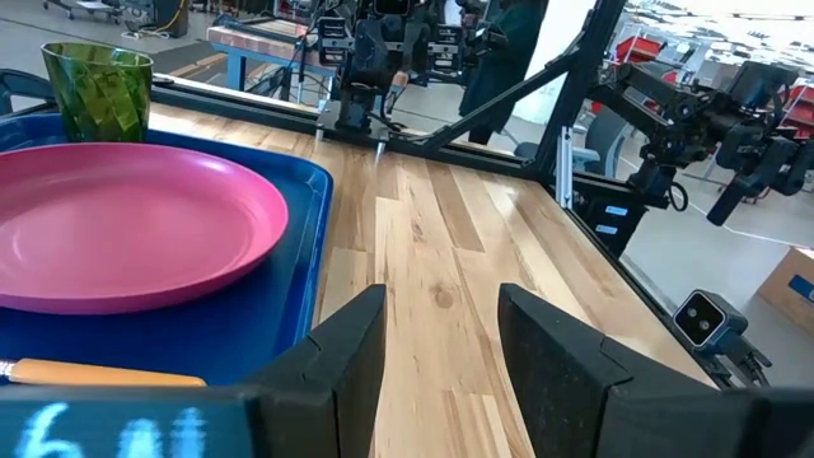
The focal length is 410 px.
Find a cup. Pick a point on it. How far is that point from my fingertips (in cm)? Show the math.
Where the fingertips would meet: pixel (448, 304), depth ≈ 11.0 cm
Cup: pixel (99, 75), depth ≈ 39.4 cm
Forward = object depth − fingertip depth = 39.4 − 11.0 = 28.4 cm
Right of the fingertips ≈ -31.1 cm
Down from the fingertips ≈ -17.1 cm
Total distance = √(forward² + right² + down²) = √(28.4² + (-31.1)² + (-17.1)²) = 45.5 cm
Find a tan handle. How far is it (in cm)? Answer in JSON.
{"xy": [34, 370], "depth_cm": 22.1}
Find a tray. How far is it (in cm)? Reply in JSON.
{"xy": [213, 337], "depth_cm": 28.3}
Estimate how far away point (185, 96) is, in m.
0.692
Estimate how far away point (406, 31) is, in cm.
50.2
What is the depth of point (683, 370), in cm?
37.8
